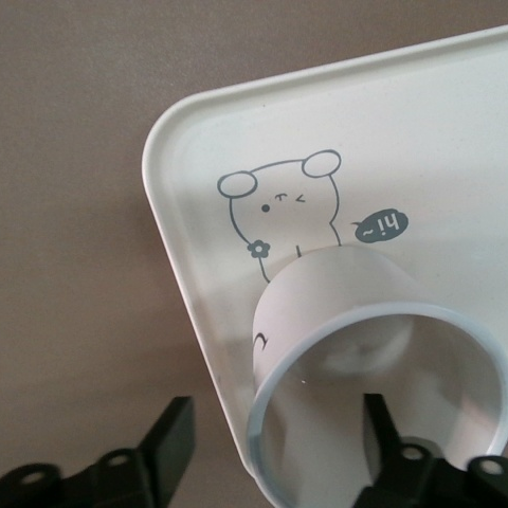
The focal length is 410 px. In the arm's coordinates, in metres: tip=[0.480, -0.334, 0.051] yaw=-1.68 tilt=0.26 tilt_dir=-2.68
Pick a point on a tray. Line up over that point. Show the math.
Tray: at (206, 349)
Where the gripper would land: (279, 413)
Gap right in the image: about -0.032 m
Gap up in the image: about 0.004 m
Image right, in the arm's axes = (cos(yaw), sin(yaw)) = (cos(-1.68), sin(-1.68)) = (-0.109, -0.994)
Image up, in the arm's axes = (-sin(yaw), cos(yaw)) = (0.994, -0.109)
Move = gap right * image right + gap up * image up = -0.032 * (-0.109, -0.994) + 0.004 * (0.994, -0.109) = (0.007, 0.031) m
New position = tip + move = (0.480, -0.334) + (0.007, 0.031) = (0.487, -0.303) m
Distance to move = sqrt(0.007^2 + 0.031^2) = 0.032 m
Already lined up (within 0.02 m)? 0.032 >= 0.02, so no
